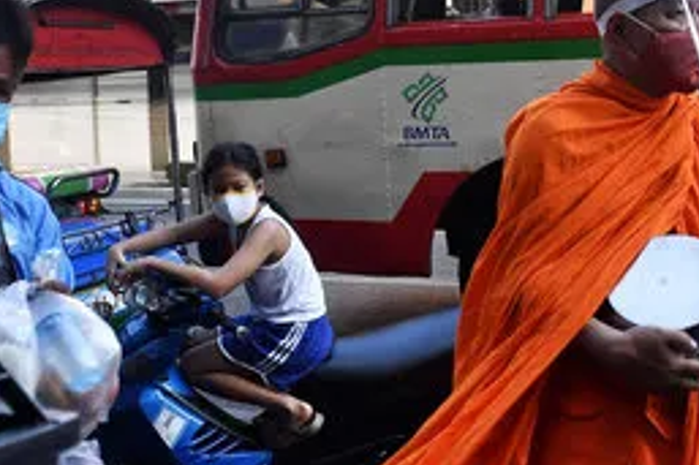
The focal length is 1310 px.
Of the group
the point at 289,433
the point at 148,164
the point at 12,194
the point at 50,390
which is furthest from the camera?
the point at 148,164

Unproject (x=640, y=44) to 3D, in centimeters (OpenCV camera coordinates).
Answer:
(57, -37, 255)

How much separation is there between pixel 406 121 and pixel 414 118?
0.05 m

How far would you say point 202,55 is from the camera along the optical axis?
8.02 metres

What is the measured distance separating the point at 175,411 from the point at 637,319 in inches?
74.6

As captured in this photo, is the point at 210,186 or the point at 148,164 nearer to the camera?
the point at 210,186

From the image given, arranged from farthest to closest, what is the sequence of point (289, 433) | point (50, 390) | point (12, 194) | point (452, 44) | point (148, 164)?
point (148, 164)
point (452, 44)
point (289, 433)
point (12, 194)
point (50, 390)

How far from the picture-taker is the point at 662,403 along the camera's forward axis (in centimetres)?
242

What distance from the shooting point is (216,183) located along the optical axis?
422cm

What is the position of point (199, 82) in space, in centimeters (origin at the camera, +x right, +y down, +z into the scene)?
(-89, -89, 802)

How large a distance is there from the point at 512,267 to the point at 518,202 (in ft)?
0.43

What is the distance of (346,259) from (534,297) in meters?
5.09

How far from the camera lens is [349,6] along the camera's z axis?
7398 mm

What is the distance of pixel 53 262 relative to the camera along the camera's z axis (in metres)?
2.23

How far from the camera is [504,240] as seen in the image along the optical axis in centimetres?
261

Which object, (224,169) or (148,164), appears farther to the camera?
(148,164)

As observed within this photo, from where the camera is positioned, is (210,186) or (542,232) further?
(210,186)

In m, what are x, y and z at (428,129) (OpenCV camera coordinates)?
(0.43, -0.56, 7.12)

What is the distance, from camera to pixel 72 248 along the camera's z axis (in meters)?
6.71

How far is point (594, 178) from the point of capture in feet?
8.27

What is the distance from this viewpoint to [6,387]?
140 cm

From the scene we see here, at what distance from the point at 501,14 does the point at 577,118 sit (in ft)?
14.4

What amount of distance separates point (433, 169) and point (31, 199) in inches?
192
